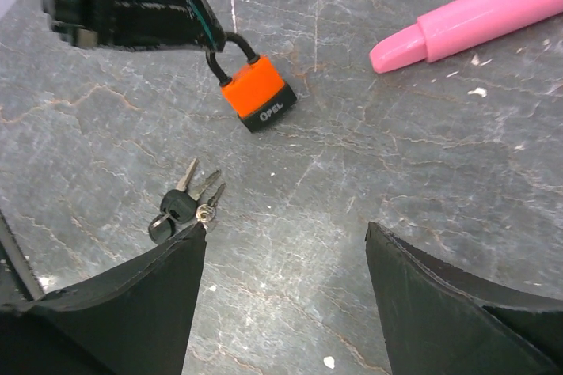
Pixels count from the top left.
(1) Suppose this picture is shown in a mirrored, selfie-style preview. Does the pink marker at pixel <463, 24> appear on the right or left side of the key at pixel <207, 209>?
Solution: left
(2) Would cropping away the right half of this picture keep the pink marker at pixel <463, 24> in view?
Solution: no
